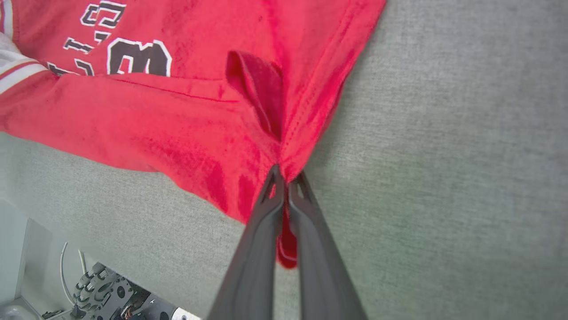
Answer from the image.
Does this frame include the garment? (Y/N) Answer: Y
Estimate the distance between the camera and pixel (116,175). In cm, please. Leave out the unit. Answer: 18.0
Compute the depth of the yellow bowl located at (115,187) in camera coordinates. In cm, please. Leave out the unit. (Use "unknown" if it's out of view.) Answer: unknown
